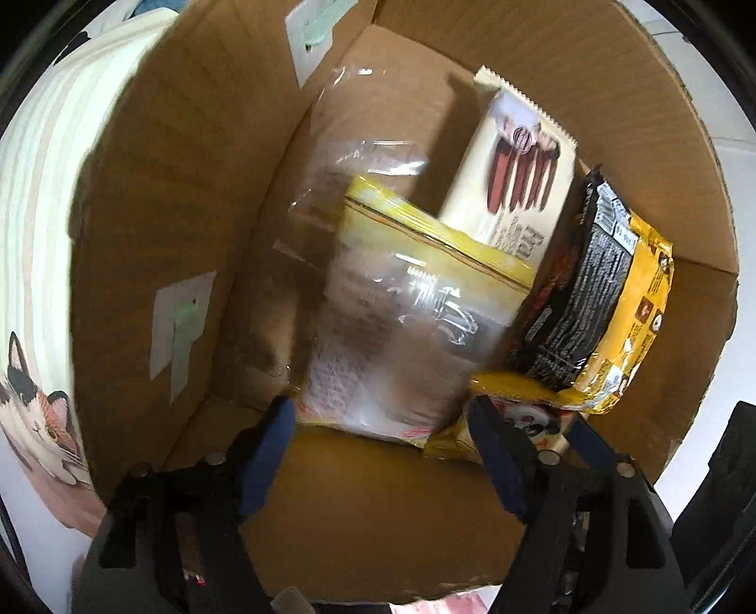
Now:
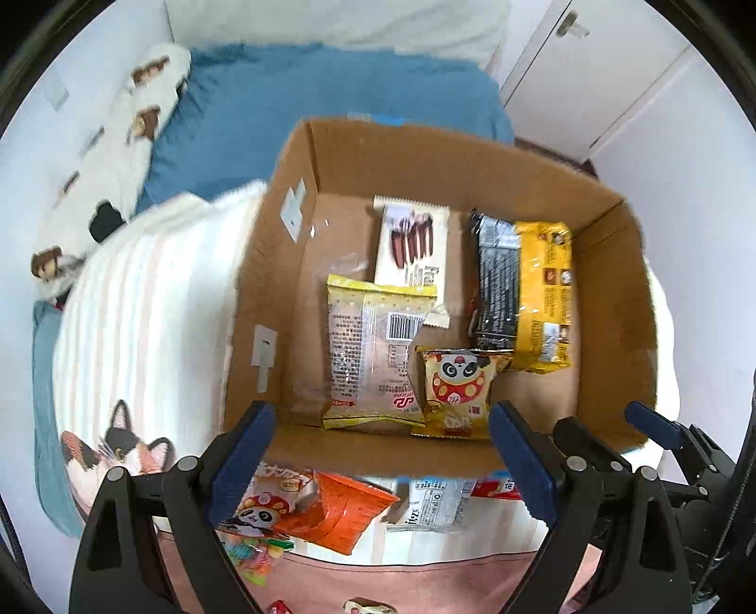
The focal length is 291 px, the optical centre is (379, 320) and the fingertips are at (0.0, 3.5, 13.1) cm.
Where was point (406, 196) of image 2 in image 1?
[529, 94]
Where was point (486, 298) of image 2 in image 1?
[576, 306]
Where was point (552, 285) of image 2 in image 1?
[640, 323]
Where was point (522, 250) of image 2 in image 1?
[634, 260]
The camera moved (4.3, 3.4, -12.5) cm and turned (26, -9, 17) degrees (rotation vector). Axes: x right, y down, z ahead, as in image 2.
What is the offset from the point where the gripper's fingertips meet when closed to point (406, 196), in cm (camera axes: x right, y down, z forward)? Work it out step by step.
In image 1: (529, 94)
Lens distortion: significant, but it mostly cancels in the depth
With the camera's turn undone = (529, 94) rotated by (-26, 9, -17) degrees = (503, 218)
Shift in x = 503 - 406 = 97 px
Pixels from centre = 503 - 379 = 124 px
Depth = (focal length * move right - pixels from centre * move ahead) / shift = (291 * 4.3 - 124 * (-12.5)) / 97 = (1251.3 - (-1550)) / 97 = 2801.3 / 97 = 28.9 cm
Right of the camera ~ 2.8 cm
Down from the camera ~ -13.2 cm
Offset = (right, down, depth) - fingertips = (2.8, -13.2, 28.9) - (0.0, 3.5, 13.1) = (2.8, -16.7, 15.8) cm
Between the fingers? no
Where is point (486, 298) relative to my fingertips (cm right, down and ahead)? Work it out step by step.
In image 1: (576, 306)
Lens distortion: too large to triangulate
Estimated depth ~ 24.7 cm
Right of the camera ~ 9.6 cm
Down from the camera ~ -1.9 cm
Offset = (right, down, depth) - fingertips = (9.6, -1.9, 24.7) - (0.0, 3.5, 13.1) = (9.6, -5.4, 11.6) cm
Between the fingers? no
